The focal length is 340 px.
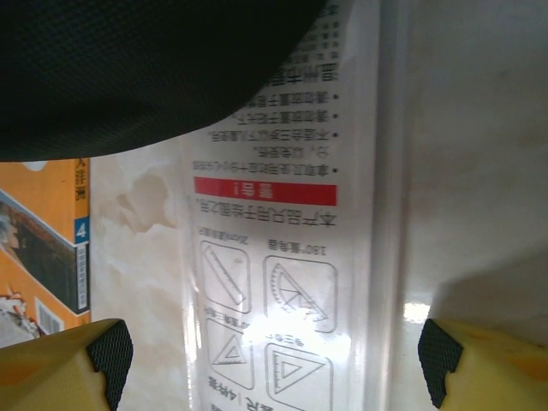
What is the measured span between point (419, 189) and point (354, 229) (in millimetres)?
21

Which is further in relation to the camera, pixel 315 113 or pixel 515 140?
pixel 315 113

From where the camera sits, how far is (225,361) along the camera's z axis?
0.141 metres

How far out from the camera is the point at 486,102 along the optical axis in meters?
0.078

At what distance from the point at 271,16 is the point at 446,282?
84 millimetres

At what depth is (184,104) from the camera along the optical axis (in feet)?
0.320

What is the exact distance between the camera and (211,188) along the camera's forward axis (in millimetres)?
126

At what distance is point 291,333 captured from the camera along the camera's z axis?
0.119 meters

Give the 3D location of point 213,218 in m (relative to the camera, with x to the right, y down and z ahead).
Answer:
(-0.024, 0.004, 0.131)

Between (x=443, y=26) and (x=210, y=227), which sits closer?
(x=443, y=26)

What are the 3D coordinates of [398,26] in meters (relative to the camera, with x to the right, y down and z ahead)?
(0.031, -0.045, 0.083)

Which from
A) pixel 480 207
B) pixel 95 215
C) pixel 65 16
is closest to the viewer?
pixel 65 16

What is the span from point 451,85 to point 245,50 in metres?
0.052

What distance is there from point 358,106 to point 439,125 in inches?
0.82

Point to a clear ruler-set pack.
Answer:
[274,257]

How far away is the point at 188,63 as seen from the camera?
3.32 inches

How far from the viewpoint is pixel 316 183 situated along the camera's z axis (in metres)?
0.103

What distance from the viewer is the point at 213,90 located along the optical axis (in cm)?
9.6
